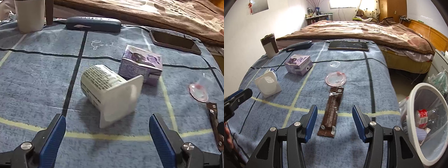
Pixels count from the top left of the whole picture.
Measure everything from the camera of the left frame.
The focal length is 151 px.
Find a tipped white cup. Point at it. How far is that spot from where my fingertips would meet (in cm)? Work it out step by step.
Where the fingertips would meet: at (106, 116), depth: about 13.1 cm
Tipped white cup: at (109, 91), depth: about 15.1 cm
Forward = object depth - fingertip depth = 15.1 - 13.1 = 2.0 cm
Right of the fingertips: about 0.3 cm
Down from the fingertips: about -2.0 cm
Straight-line distance = sqrt(forward^2 + right^2 + down^2) = sqrt(2.0^2 + 0.3^2 + (-2.0)^2) = 2.8 cm
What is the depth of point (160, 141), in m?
0.088
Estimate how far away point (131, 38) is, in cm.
37.4
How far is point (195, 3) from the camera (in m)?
1.490
